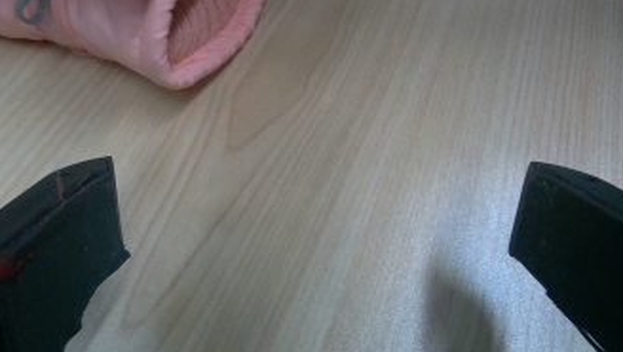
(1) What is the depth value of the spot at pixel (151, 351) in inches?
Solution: Approx. 4 inches.
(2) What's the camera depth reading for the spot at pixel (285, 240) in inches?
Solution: Approx. 5 inches.
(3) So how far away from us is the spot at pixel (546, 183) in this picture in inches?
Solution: Approx. 3 inches.
